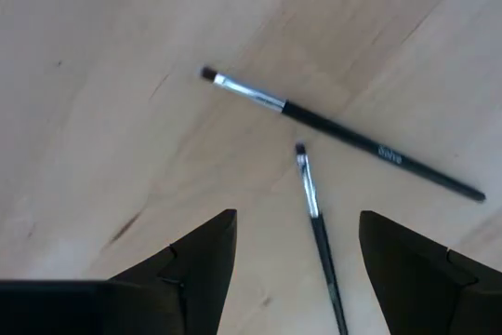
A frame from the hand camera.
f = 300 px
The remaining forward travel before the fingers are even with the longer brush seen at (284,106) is 0.04 m.
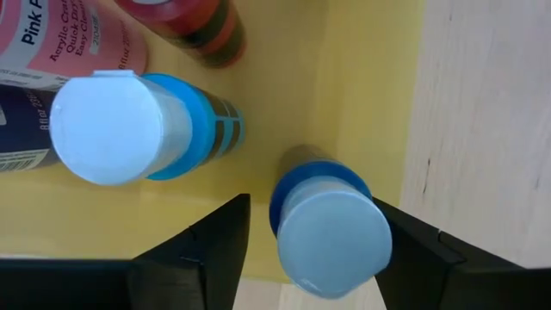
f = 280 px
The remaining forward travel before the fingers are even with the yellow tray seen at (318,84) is 0.07 m.
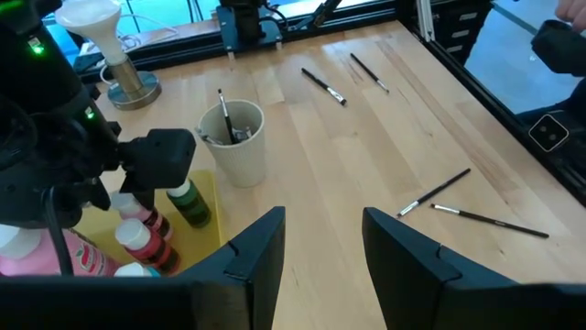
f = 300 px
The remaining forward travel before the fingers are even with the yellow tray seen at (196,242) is 0.24 m.
